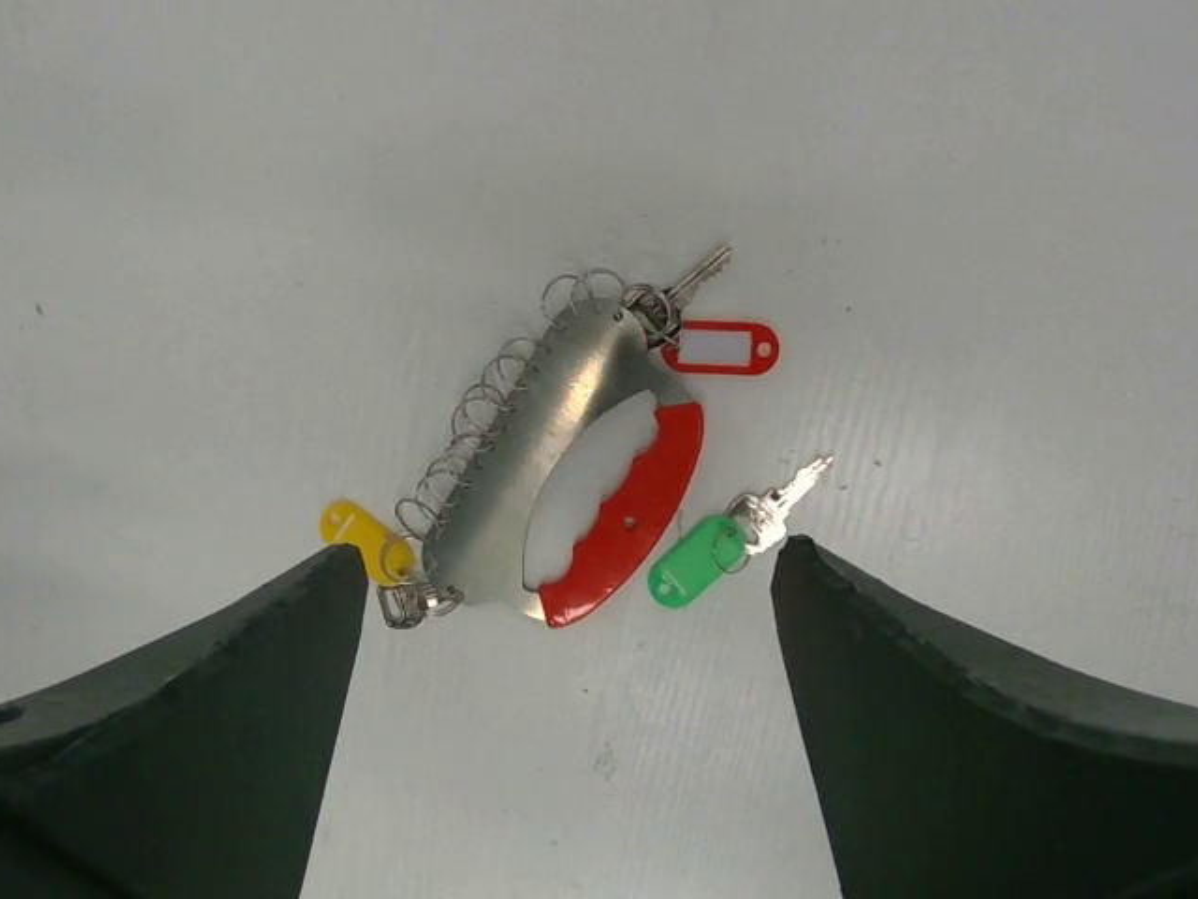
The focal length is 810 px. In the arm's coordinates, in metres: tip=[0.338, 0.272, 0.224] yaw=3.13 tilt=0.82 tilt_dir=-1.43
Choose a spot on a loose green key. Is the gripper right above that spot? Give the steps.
Loose green key: at (706, 557)
Where the gripper would land: (649, 461)
Error right in the image ≈ 0.024 m
Error up in the image ≈ -0.042 m
Image right, in the arm's axes = (cos(yaw), sin(yaw)) = (cos(3.13), sin(3.13)) = (-1.000, 0.012)
Image up, in the arm's axes = (-sin(yaw), cos(yaw)) = (-0.012, -1.000)
Move = error right · image right + error up · image up = 0.024 · (-1.000, 0.012) + (-0.042) · (-0.012, -1.000) = (-0.023, 0.042) m
Goal = tip + move = (0.338, 0.272) + (-0.023, 0.042) = (0.315, 0.314) m
Distance to move = √((-0.023)² + 0.042²) = 0.048 m
Lined up (within 0.02 m)? 0.048 ≥ 0.02, so no
